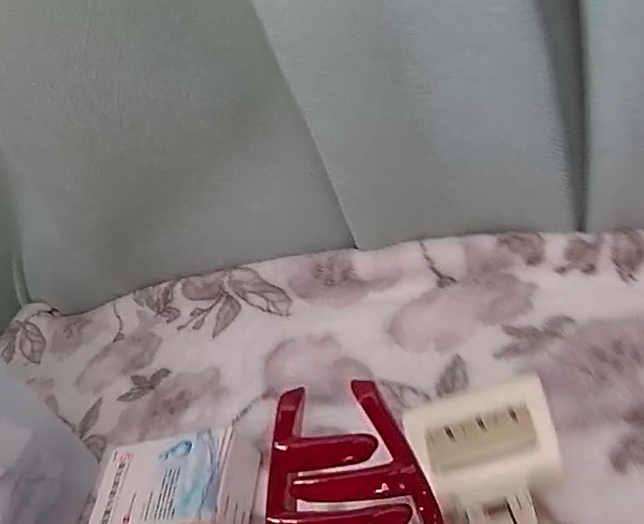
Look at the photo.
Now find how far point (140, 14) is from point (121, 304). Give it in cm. I get 22.0cm.
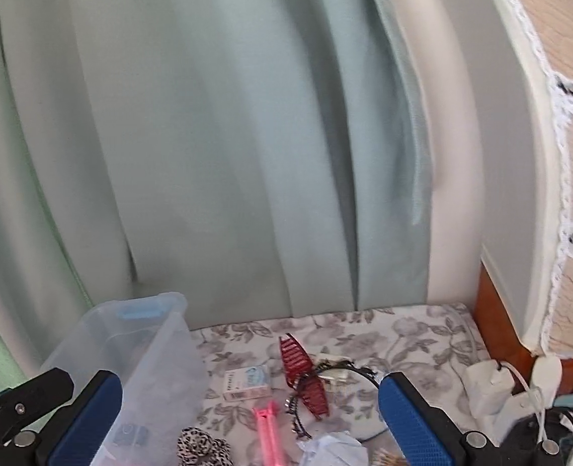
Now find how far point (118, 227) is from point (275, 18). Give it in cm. I get 40.2cm.
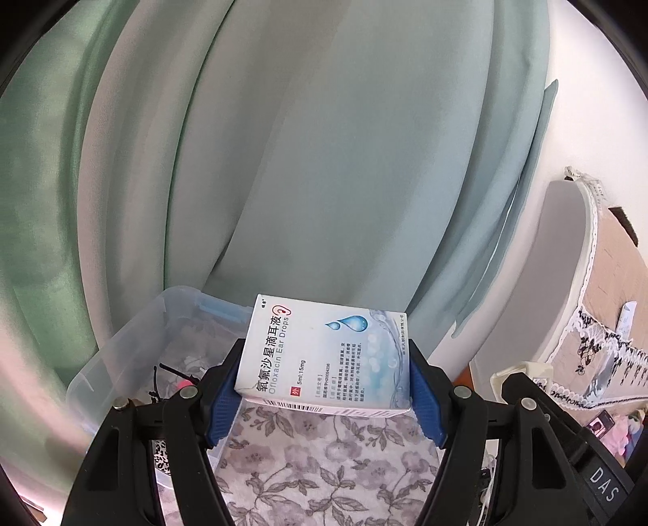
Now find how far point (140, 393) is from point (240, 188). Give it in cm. I get 40.4cm.
